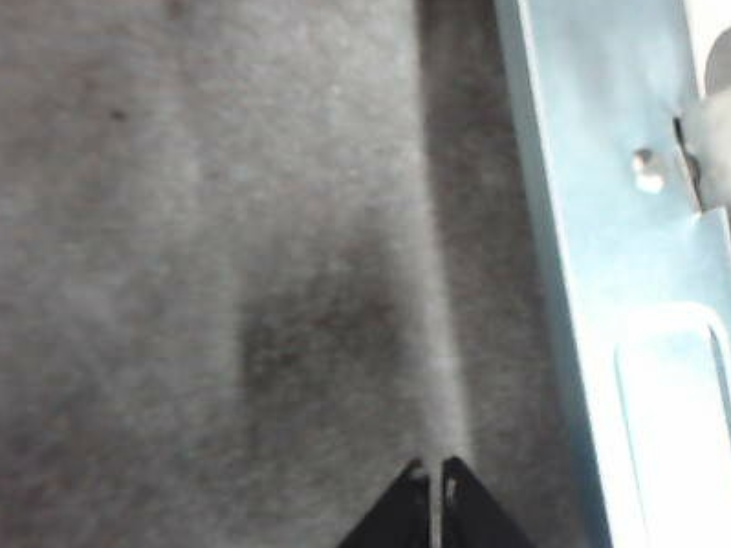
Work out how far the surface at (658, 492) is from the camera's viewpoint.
about 110mm
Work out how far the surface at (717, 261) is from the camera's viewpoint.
about 118mm
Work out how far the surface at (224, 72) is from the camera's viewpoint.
about 139mm
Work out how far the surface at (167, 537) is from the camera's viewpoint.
about 126mm
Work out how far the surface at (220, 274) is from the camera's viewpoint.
about 134mm
